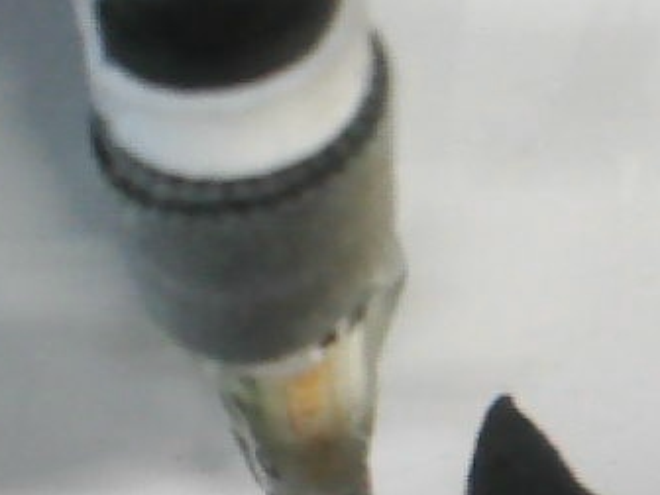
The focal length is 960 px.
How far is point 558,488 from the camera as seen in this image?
96 mm

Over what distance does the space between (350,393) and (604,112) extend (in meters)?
0.048

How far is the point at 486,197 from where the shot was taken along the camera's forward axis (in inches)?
5.53

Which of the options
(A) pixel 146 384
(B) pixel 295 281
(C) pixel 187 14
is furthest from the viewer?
(A) pixel 146 384

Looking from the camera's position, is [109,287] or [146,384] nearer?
[109,287]

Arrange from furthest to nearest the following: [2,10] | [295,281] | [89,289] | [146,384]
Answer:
[146,384], [89,289], [2,10], [295,281]

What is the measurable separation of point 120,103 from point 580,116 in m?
0.083

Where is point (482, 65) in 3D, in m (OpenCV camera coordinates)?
(0.018, -0.021, 0.117)

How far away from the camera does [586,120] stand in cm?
13.0

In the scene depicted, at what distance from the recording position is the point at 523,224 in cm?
14.8

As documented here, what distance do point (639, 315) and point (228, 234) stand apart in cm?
12.4

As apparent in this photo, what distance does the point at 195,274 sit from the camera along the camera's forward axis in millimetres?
74

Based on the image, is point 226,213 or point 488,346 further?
point 488,346

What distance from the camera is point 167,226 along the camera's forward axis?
7.0 centimetres

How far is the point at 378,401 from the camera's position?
0.619 ft

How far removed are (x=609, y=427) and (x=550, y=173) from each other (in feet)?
0.307

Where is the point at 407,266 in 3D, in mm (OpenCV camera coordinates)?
(12, 3, 150)

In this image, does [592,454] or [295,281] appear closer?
[295,281]

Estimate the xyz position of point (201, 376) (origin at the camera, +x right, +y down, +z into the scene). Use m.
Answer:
(-0.023, 0.023, 0.170)

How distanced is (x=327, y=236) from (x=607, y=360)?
12.7 centimetres

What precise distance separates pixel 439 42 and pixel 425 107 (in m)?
0.011

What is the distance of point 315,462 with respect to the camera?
131 millimetres

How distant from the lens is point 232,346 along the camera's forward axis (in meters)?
0.084
